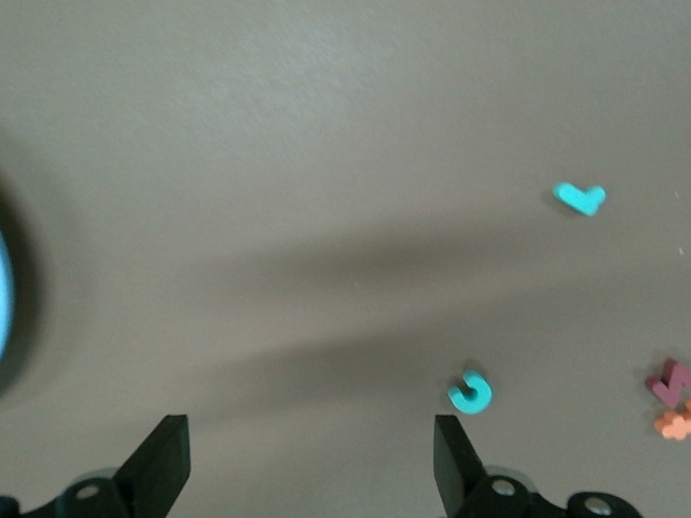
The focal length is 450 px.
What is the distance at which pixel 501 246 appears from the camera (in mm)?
265

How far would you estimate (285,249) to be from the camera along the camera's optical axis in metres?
0.261

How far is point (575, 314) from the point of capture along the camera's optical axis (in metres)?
0.276

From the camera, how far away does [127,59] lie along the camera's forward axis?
9.34 inches

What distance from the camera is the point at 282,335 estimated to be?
27.2 cm

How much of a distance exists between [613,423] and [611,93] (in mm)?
205

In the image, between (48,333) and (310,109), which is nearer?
(310,109)

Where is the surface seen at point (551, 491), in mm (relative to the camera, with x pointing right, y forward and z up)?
(138, 301, -156)

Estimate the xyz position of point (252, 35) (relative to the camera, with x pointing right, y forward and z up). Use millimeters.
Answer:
(-49, 237, 119)

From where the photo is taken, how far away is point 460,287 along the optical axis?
26.9cm

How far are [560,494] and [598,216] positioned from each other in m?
0.187

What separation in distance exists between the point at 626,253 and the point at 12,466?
40.5cm

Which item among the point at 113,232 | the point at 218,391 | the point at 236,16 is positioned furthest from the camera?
the point at 218,391

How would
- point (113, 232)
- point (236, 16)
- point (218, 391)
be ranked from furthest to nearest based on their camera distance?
point (218, 391), point (113, 232), point (236, 16)

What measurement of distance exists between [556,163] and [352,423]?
199 mm

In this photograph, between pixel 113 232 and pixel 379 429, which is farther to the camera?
pixel 379 429

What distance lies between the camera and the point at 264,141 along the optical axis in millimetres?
248

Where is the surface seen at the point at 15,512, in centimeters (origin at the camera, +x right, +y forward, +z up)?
(-7.3, 9.9, -5.6)

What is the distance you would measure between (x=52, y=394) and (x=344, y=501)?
0.197 metres

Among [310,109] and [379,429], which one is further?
[379,429]

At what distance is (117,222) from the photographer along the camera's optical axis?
0.835 ft

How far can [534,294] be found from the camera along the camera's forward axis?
0.272 meters

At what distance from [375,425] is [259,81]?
0.217 meters
